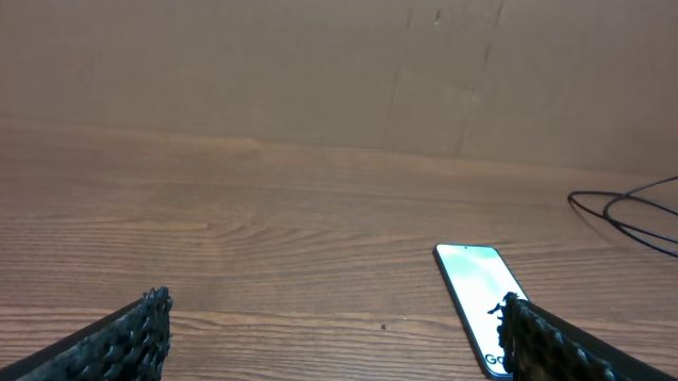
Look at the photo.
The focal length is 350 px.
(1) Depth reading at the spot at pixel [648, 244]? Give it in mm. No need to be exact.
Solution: 466 mm
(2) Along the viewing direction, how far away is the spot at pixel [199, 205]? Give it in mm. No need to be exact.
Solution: 416 mm
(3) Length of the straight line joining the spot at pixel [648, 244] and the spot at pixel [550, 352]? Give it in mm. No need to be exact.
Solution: 541 mm
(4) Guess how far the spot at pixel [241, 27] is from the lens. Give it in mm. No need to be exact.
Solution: 522 mm
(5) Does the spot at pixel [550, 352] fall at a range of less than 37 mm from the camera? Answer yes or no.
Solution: no
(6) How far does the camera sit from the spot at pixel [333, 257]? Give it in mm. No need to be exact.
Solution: 367 mm
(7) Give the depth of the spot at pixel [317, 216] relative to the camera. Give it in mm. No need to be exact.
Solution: 428 mm
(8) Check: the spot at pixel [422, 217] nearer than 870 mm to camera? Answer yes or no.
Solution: yes
